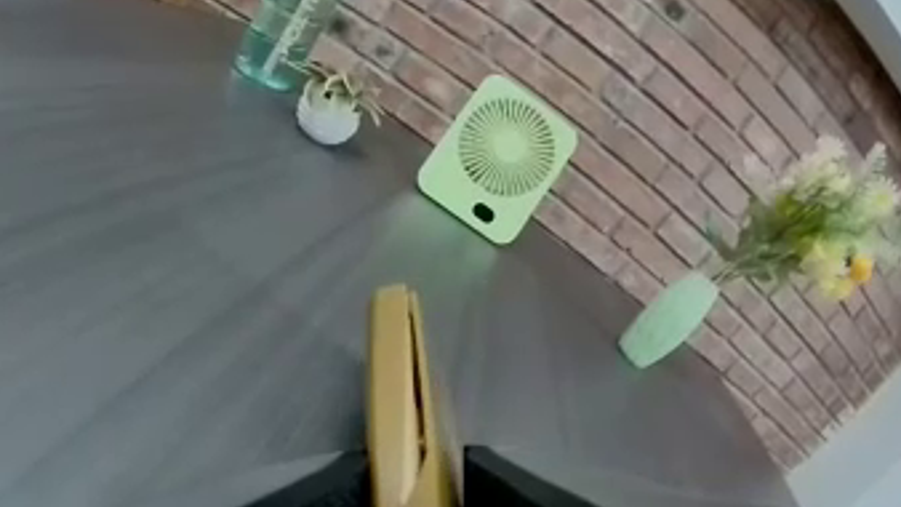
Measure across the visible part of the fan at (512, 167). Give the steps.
Physical span ≈ 13.6 cm
Endpoints: (451, 126), (548, 192)
Span in the image = √((548 - 451)² + (192 - 126)²) = 117 px
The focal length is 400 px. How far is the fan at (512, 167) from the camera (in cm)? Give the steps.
Depth = focal length × physical span / span in the image = 400 × 13.6 / 117 = 46.5 cm
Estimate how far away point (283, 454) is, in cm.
12.9
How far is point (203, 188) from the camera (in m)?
0.22
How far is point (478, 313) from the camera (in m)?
0.30
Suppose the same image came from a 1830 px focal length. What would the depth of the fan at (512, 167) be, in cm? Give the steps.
Depth = focal length × physical span / span in the image = 1830 × 13.6 / 117 = 212.7 cm
